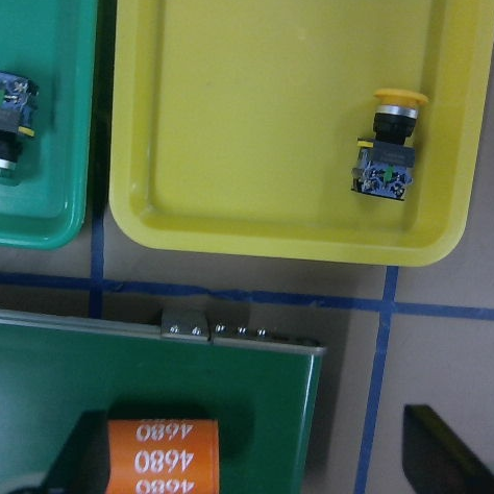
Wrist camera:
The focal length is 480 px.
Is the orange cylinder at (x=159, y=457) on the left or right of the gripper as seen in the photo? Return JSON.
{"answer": "left"}
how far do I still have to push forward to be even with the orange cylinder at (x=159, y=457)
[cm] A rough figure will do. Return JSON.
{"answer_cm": 12}
